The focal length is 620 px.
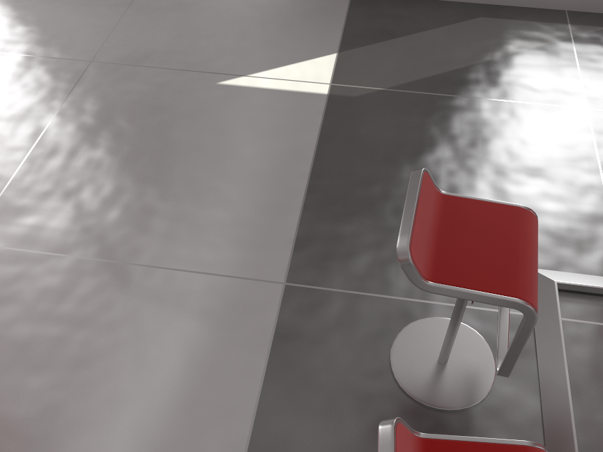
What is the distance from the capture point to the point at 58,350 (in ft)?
8.25

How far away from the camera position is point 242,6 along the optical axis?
4324mm

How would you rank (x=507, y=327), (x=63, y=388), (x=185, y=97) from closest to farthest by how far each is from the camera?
(x=507, y=327), (x=63, y=388), (x=185, y=97)

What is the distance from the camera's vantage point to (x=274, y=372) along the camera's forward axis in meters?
2.44

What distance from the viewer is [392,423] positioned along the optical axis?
140 centimetres

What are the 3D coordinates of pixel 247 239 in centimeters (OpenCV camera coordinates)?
(-25, 7, 290)

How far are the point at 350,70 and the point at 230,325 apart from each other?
193 centimetres

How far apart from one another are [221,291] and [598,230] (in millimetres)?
1794

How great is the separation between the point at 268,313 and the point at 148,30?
2.40 m

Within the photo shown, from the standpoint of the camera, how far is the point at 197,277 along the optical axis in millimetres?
2757

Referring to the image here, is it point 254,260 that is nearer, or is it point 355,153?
point 254,260

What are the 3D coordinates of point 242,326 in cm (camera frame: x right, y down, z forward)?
(-25, 42, 258)

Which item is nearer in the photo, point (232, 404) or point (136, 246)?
point (232, 404)

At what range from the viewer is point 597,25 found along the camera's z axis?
413 centimetres

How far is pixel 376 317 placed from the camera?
2.60 metres

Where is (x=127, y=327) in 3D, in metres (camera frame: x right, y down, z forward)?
(-0.72, 0.43, 2.59)

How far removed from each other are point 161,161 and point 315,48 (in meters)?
1.34

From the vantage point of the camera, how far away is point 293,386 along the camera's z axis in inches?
94.4

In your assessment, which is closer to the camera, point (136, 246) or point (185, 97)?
point (136, 246)

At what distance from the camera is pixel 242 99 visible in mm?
3617

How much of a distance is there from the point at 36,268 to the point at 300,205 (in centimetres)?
125

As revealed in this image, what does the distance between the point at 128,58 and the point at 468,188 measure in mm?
2258

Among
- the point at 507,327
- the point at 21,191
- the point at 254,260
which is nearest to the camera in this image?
the point at 507,327
